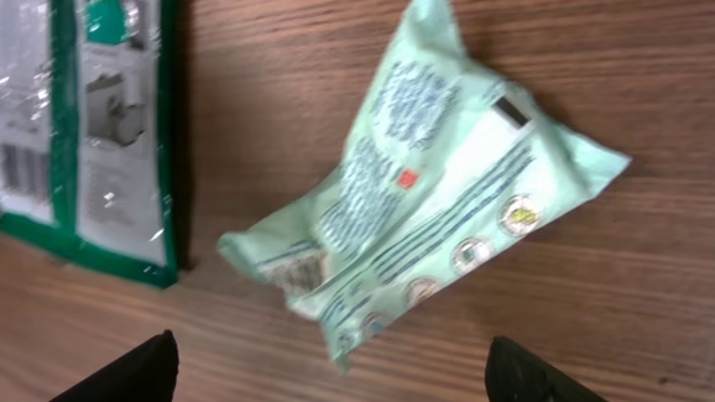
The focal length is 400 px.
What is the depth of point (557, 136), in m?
0.120
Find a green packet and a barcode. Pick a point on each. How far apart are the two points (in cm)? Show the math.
Green packet: pixel (463, 171), depth ≈ 12.1 cm
Barcode: pixel (26, 163), depth ≈ 22.9 cm
Gap across the image ≈ 21.6 cm
Depth gap = 22.9 - 12.1 = 10.8 cm
Total distance = √(gap across the image² + depth gap²) = √(21.6² + 10.8²) = 24.1 cm
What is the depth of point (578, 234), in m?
0.140
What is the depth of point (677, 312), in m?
0.133
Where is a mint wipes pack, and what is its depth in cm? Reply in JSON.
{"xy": [78, 40], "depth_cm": 19.6}
